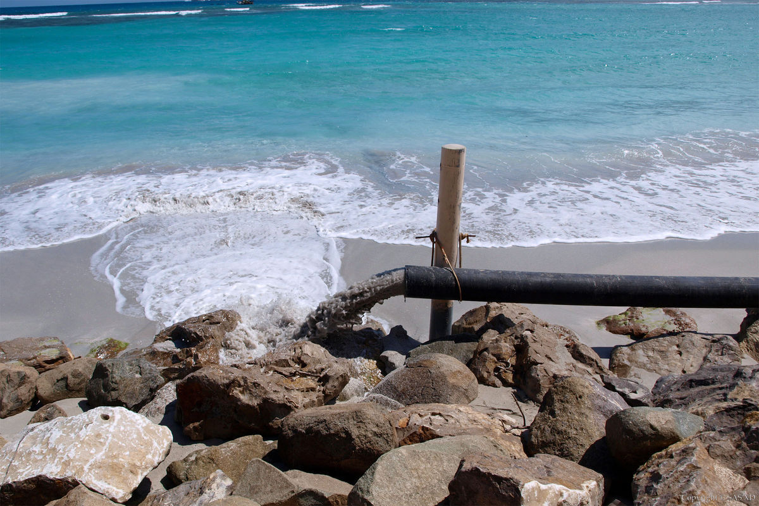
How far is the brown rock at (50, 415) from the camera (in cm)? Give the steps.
Edge pixels: (27, 423), (67, 414)
True span ≈ 24.8 cm
Span in pixels = √((67 - 27)² + (423 - 414)²) = 41 px
Focal length ≈ 560 px
Distance = focal length × true span / span in pixels = 560 × 24.8 / 41 = 338.7 cm
